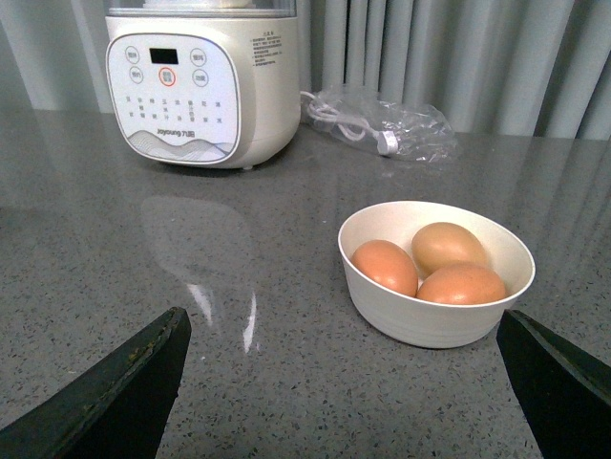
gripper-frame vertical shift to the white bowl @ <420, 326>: Down: 8 centimetres.
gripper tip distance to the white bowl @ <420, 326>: 12 centimetres.
